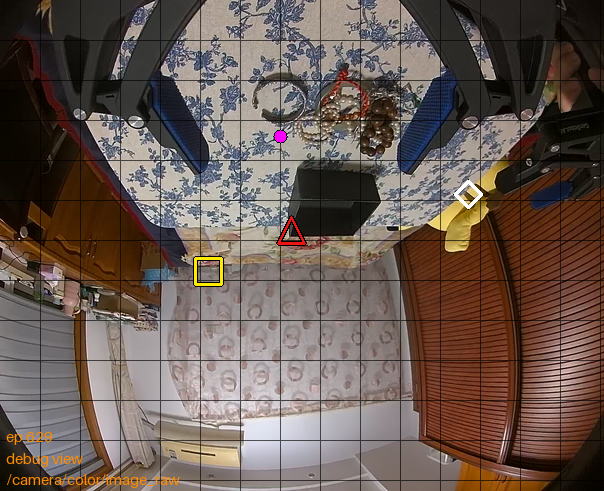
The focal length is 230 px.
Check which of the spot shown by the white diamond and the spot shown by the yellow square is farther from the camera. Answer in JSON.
{"answer": "spot shown by the yellow square"}
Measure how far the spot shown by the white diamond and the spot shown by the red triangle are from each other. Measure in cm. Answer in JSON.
{"answer_cm": 61}
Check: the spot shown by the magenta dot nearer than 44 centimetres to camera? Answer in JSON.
{"answer": true}
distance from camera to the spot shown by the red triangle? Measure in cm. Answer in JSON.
{"answer_cm": 40}
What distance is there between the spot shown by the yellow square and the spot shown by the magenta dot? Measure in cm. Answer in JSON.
{"answer_cm": 212}
